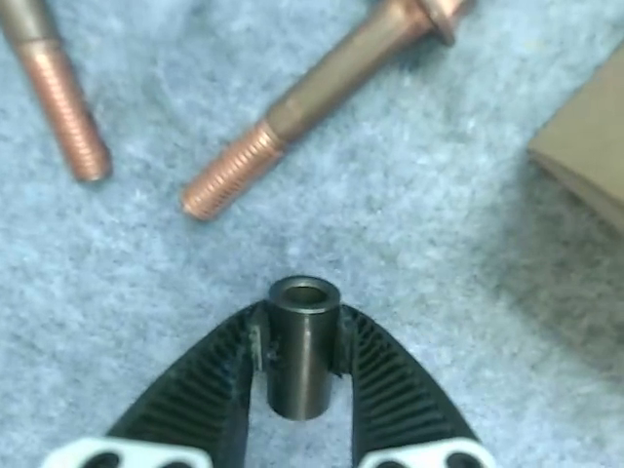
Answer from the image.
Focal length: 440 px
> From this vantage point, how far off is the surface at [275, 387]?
11.5 centimetres
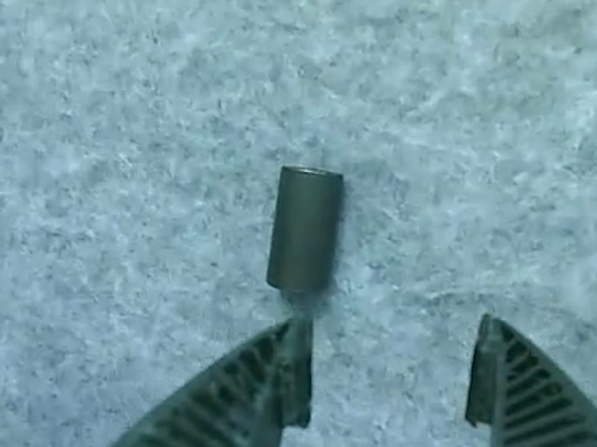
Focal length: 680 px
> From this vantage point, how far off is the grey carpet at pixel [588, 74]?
16.8 centimetres
